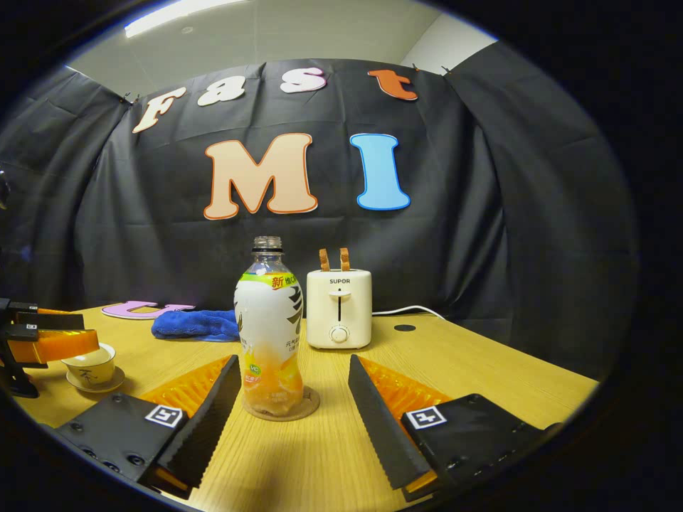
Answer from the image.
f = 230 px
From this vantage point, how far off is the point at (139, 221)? 69 cm
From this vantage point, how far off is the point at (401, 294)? 67 cm
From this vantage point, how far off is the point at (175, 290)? 68 cm
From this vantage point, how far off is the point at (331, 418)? 19 cm
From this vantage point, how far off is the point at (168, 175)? 69 cm
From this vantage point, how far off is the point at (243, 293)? 17 cm
